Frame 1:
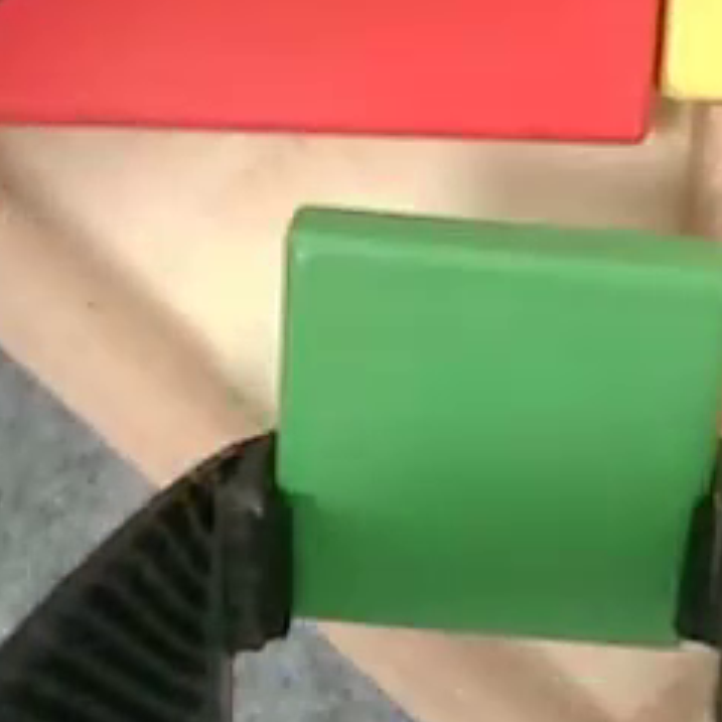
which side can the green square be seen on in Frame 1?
right
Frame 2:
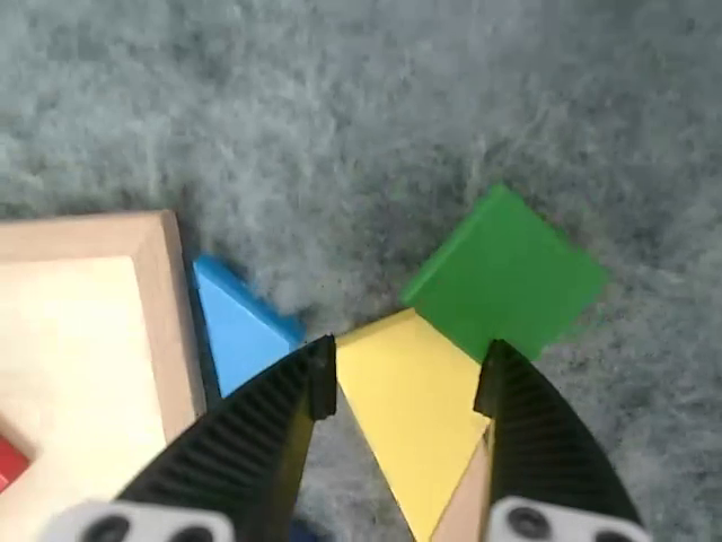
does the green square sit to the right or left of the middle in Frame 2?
right
